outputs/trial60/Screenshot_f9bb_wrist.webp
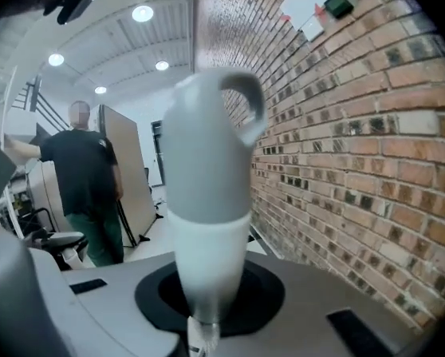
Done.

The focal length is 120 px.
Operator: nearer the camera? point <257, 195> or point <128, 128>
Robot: Point <257, 195> sits closer.
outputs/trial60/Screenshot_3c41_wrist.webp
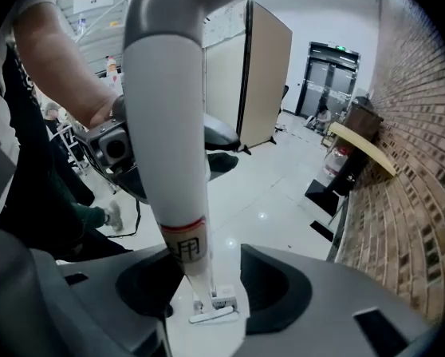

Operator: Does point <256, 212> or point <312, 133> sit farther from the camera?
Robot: Point <312, 133> sits farther back.
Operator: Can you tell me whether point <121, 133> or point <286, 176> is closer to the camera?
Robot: The nearer one is point <121, 133>.
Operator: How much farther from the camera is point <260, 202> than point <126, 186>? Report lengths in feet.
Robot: Approximately 3.1 feet.
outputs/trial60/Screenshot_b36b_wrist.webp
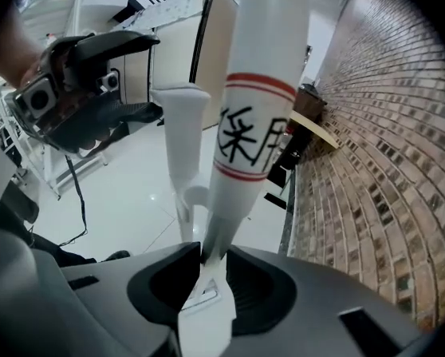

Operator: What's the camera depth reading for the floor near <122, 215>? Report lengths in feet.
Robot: About 2.2 feet from the camera.
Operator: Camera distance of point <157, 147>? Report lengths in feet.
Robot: That's 4.1 feet.
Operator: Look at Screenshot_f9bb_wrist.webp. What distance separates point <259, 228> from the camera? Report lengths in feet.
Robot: That's 3.8 feet.
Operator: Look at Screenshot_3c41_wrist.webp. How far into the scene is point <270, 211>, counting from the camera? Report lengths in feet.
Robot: Its depth is about 3.3 feet.
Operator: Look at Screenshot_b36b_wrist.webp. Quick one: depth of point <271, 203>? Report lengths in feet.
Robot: Close to 3.8 feet.
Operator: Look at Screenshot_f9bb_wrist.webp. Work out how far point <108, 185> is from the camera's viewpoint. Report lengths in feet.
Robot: 2.4 feet, roughly.
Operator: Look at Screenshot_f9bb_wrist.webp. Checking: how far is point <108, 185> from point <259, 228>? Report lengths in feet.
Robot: My estimate is 4.8 feet.
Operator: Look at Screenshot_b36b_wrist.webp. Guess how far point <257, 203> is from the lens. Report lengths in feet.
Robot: Depth: 3.6 feet.
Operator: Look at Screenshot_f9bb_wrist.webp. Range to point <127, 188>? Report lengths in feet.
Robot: Estimated at 4.2 feet.
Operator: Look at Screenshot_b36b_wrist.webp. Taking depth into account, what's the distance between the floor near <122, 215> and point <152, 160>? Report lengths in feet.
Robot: That's roughly 2.1 feet.
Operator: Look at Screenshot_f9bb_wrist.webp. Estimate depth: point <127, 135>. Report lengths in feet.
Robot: Maybe 4.8 feet.
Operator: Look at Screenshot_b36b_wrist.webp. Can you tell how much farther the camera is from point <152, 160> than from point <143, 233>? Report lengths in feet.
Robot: 1.5 feet behind.
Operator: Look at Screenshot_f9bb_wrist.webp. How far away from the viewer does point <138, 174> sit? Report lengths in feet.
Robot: Estimated at 5.4 feet.
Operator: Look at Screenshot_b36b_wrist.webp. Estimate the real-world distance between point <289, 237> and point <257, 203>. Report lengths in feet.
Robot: I'd say 1.4 feet.
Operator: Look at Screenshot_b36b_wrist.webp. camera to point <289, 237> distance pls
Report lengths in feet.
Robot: It's roughly 2.6 feet from the lens.
